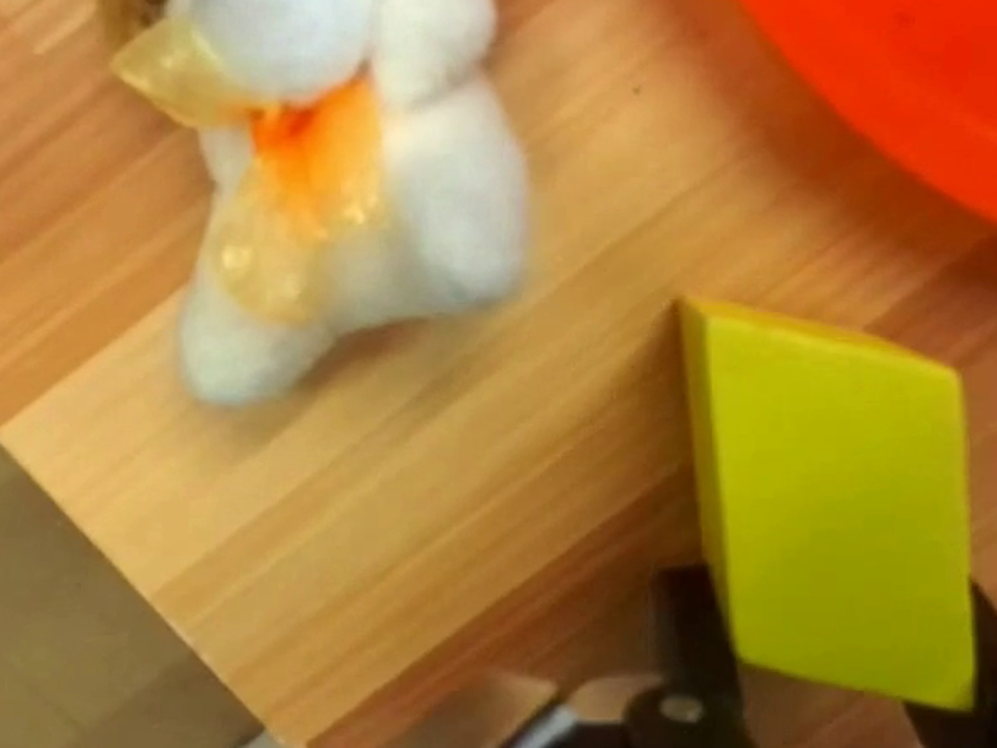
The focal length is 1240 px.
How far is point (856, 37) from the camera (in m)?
0.15
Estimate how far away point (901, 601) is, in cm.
14.3
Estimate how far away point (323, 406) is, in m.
0.16
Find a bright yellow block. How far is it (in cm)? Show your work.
Pixel: (840, 500)
Edge pixels: (820, 327), (837, 686)
Apparent span = √((837 - 820)² + (686 - 327)²) = 359 px
Real span ≈ 4.2 cm
Depth = focal length · real span / apparent span = 1240 · 4.2 / 359 = 14.5 cm
